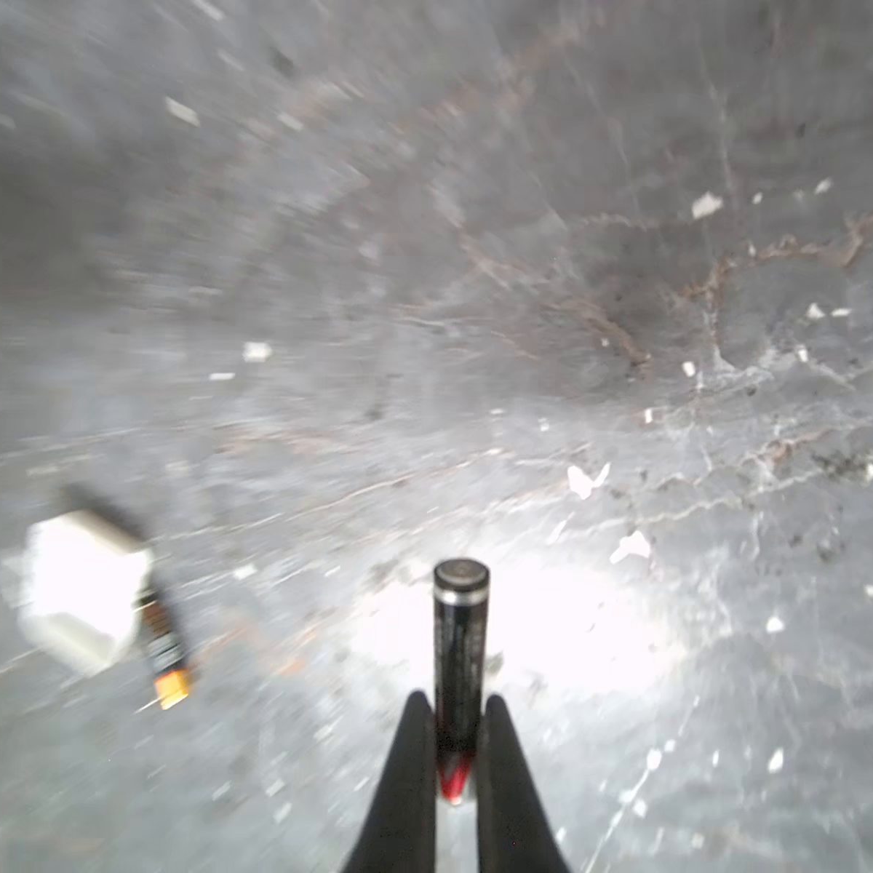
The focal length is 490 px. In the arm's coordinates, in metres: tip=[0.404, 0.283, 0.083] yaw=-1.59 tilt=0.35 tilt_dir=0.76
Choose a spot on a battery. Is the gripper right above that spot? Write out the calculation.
Battery: pixel (459, 577)
Spot straight below the gripper: (456, 717)
Error right in the picture ≈ 0.003 m
Error up in the picture ≈ 0.032 m
Picture right, in the arm's axes = (cos(yaw), sin(yaw)) = (cos(-1.59), sin(-1.59)) = (-0.019, -1.000)
Picture up, in the arm's axes = (-sin(yaw), cos(yaw)) = (1.000, -0.019)
Move = error right × picture right + error up × picture up = 0.003 × (-0.019, -1.000) + 0.032 × (1.000, -0.019) = (0.032, -0.004) m
Goal = tip + move = (0.404, 0.283) + (0.032, -0.004) = (0.436, 0.279) m
Length of the move = √(0.032² + (-0.004)²) = 0.032 m
Lined up (within 0.02 m)? 0.032 ≥ 0.02, so no
